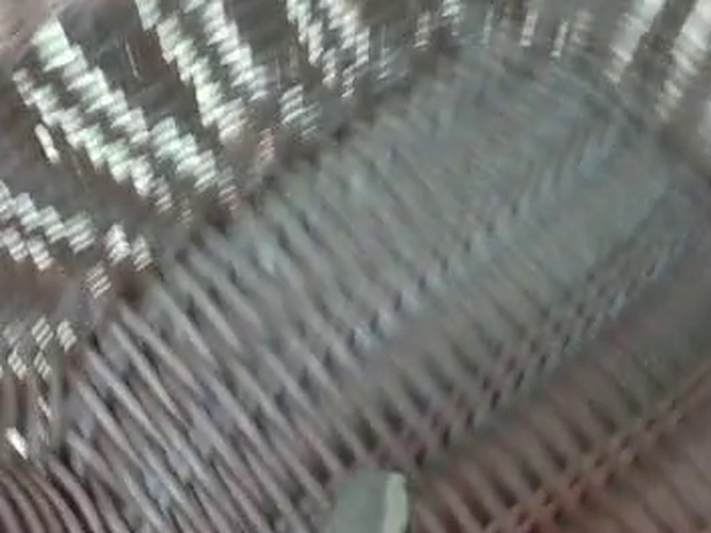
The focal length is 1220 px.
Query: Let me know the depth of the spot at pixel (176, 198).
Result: 238 millimeters from the camera.
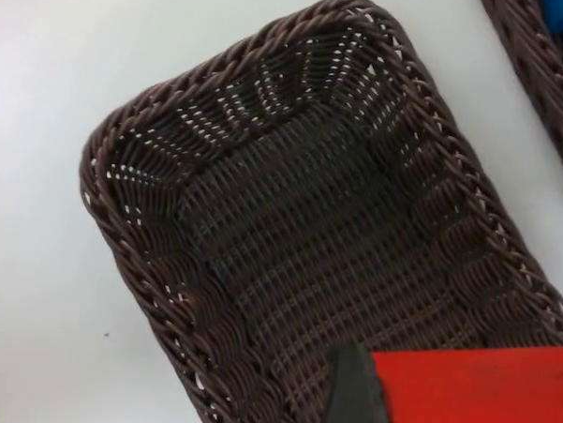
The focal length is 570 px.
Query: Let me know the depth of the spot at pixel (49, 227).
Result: 360 millimeters from the camera.
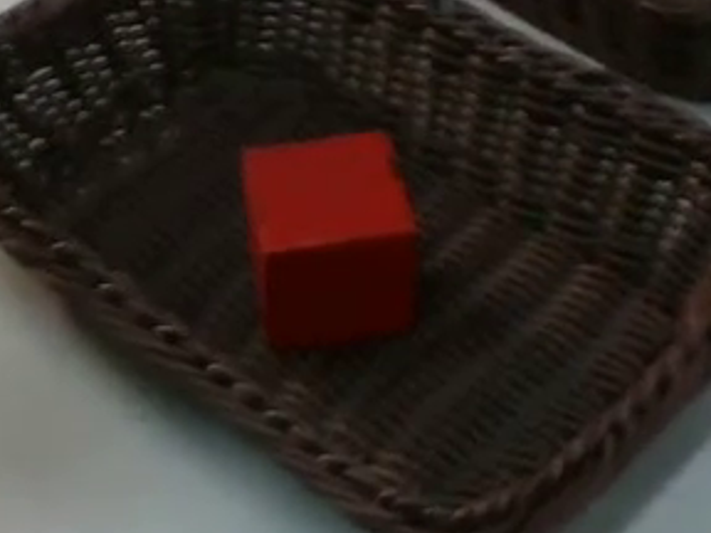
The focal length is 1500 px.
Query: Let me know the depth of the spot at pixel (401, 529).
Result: 407 millimeters from the camera.
